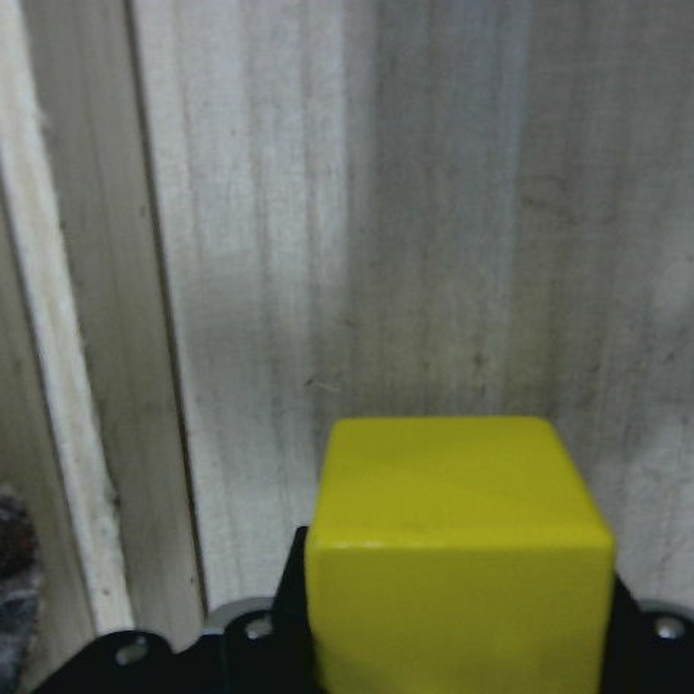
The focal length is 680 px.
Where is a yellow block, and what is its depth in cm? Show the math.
Pixel: (461, 545)
Opposite edges: (307, 555), (612, 555)
Size in pixels = 612 - 307 = 305 px
Physical size: about 4.9 cm
Depth = focal length * physical size / size in pixels = 680 * 4.9 / 305 = 10.9 cm
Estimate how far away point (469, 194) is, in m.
0.15
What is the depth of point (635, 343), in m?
0.16
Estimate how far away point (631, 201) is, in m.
0.15
